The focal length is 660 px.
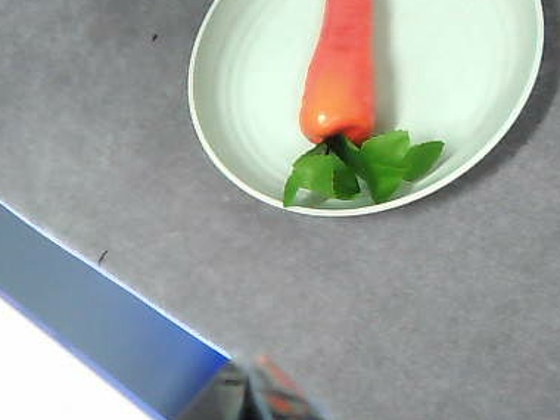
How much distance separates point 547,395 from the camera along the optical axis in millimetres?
315

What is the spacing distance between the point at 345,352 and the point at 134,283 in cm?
13.8

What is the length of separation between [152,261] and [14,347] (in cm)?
10.6

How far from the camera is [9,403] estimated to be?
0.397 meters

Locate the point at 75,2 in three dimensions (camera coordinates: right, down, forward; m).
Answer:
(-0.154, -0.156, 0.504)

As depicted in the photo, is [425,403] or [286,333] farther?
[286,333]

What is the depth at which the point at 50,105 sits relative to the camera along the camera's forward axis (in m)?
0.474

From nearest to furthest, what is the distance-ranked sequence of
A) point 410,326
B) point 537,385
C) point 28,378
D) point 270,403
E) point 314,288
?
1. point 270,403
2. point 537,385
3. point 410,326
4. point 314,288
5. point 28,378

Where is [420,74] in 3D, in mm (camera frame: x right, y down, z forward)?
(81, -78, 395)

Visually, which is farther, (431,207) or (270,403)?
(431,207)

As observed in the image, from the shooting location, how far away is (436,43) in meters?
0.398

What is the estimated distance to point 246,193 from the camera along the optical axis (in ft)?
1.325

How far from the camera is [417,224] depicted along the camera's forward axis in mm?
365

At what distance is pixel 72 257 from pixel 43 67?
155 mm

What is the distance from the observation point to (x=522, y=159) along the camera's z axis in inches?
14.19

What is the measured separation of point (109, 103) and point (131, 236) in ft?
0.337

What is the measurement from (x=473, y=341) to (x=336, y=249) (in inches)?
3.44

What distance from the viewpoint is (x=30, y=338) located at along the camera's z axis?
1.346 feet

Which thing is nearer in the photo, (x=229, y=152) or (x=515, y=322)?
(x=515, y=322)

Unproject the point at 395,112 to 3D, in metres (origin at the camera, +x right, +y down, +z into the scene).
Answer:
(0.067, -0.056, 0.392)

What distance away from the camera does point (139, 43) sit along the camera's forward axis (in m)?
0.471

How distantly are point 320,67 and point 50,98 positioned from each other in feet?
0.693

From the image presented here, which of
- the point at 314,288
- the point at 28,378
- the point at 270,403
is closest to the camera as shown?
the point at 270,403
